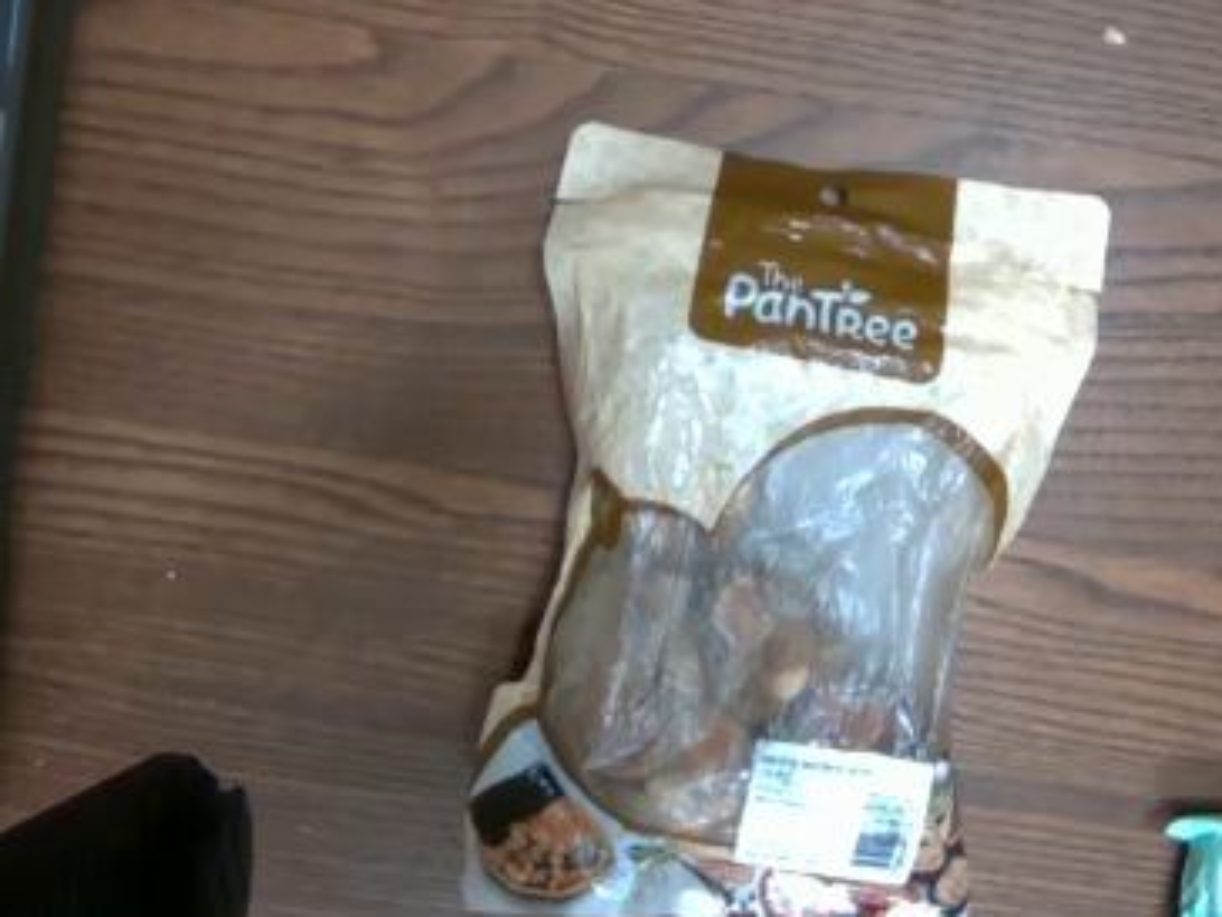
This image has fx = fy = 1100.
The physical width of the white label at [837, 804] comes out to 5 cm.
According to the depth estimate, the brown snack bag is 30 cm from the camera.
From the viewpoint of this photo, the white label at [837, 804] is 30 cm away.
